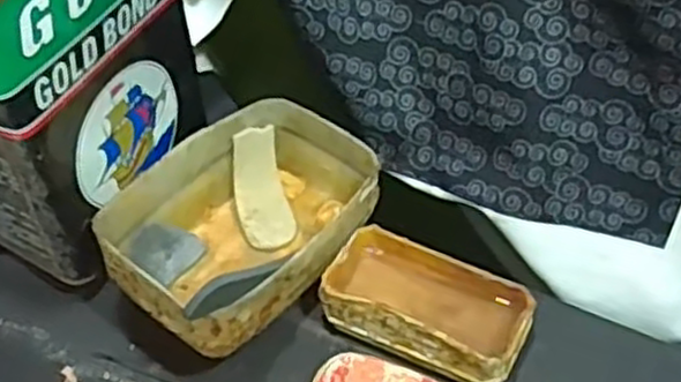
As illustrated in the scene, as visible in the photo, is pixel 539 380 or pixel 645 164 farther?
pixel 645 164

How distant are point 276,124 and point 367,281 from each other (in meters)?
0.14

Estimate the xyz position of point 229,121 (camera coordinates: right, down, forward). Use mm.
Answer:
(-80, -50, 599)

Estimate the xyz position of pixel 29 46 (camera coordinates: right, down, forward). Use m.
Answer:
(-0.167, -0.077, 0.444)

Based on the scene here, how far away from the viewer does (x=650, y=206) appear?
65.0cm

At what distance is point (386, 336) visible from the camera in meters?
0.52

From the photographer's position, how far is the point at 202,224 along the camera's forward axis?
1.997 ft

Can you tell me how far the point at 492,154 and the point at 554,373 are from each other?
0.20 m

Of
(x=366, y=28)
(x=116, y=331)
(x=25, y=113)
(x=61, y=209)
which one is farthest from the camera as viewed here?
(x=366, y=28)

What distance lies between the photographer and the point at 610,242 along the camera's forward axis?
26.65 inches

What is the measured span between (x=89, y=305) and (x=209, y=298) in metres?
0.17

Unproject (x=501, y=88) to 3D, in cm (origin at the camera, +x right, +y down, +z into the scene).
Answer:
(12.2, -7.8, 64.3)

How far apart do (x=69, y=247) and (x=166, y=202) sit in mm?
72

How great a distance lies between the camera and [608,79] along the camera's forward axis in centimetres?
61.9

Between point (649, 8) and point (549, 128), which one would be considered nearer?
point (649, 8)

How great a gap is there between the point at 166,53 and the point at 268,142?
103 mm

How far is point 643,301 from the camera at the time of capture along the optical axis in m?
0.69

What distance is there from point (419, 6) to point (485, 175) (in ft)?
0.47

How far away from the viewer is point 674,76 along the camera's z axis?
0.59 meters

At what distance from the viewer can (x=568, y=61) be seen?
62.5 cm

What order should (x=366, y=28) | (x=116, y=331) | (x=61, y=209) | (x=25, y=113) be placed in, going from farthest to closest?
(x=366, y=28)
(x=116, y=331)
(x=61, y=209)
(x=25, y=113)

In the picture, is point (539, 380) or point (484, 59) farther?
point (484, 59)

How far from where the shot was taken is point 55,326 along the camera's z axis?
1.973 feet
